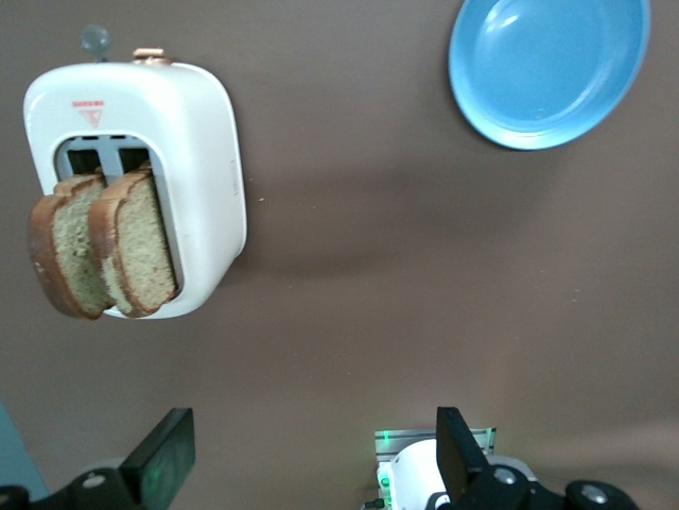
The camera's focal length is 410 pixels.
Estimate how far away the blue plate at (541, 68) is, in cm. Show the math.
True span ≈ 19.3 cm
Opposite edges: (450, 74), (636, 74)
Span in pixels = 636 - 450 = 186 px
Depth = focal length · true span / span in pixels = 410 · 19.3 / 186 = 42.5 cm
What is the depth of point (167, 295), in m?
0.362
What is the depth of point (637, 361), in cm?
60.8
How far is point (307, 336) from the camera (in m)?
0.590
